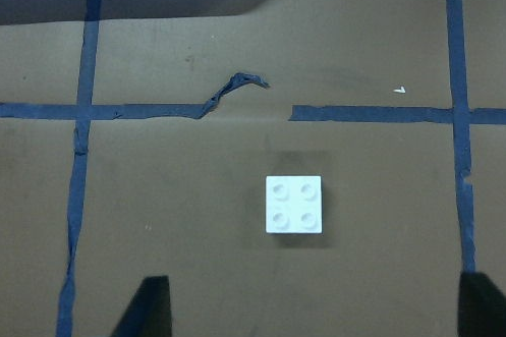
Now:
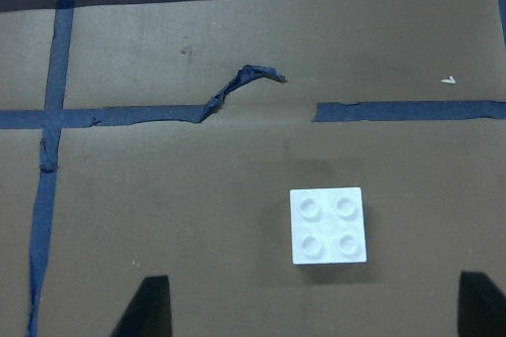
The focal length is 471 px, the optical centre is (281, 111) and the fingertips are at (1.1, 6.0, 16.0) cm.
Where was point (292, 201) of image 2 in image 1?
[267, 185]
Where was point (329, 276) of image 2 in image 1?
[294, 242]
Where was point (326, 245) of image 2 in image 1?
[291, 219]
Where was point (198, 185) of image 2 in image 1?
[196, 169]
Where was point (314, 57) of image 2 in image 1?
[292, 67]
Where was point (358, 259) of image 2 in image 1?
[315, 230]
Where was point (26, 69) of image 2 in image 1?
[62, 71]
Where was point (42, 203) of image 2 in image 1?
[76, 178]
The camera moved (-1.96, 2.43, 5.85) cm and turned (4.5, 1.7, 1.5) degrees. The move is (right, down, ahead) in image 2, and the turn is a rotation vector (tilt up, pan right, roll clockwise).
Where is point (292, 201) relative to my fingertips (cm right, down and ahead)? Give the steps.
Match in image 1: (267, 185)
Lens distortion: small
With the camera's turn undone = (267, 185) rotated by (-4.5, -1.7, -1.5) degrees = (255, 224)
Parallax in x = 255 - 292 = -37 px
Pixels from centre = 255 - 281 = -26 px
Depth = (focal length * move right - pixels from centre * move ahead) / parallax = (471 * (-1.96) - (-26) * 5.85) / (-37) = (-923.16 - (-152.1)) / (-37) = -771.06 / (-37) = 20.8 cm
Right of the camera = (x - centre x) * depth / focal length = (292 - 281) * 20.8 / 471 = 0.5 cm
Down from the camera = (y - centre y) * depth / focal length = (201 - 111) * 20.8 / 471 = 4.0 cm
From the fingertips = (right, down, depth) - fingertips = (0.5, 4.0, 20.8) - (1.1, 6.0, 16.0) = (-0.6, -2.0, 4.8) cm
Between the fingers? no
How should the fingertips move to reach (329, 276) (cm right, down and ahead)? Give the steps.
Match in image 1: (294, 242)
Lens distortion: small
With the camera's turn undone = (294, 242) rotated by (-4.5, -1.7, -1.5) degrees = (284, 283)
Parallax in x = 284 - 329 = -45 px
Pixels from centre = 284 - 281 = 3 px
Depth = (focal length * move right - pixels from centre * move ahead) / parallax = (471 * (-1.96) - 3 * 5.85) / (-45) = (-923.16 - 17.55) / (-45) = -940.71 / (-45) = 20.9 cm
Right of the camera = (x - centre x) * depth / focal length = (329 - 281) * 20.9 / 471 = 2.1 cm
Down from the camera = (y - centre y) * depth / focal length = (276 - 111) * 20.9 / 471 = 7.3 cm
From the fingertips = (right, down, depth) - fingertips = (2.1, 7.3, 20.9) - (1.1, 6.0, 16.0) = (1.0, 1.3, 4.9) cm
Between the fingers? no
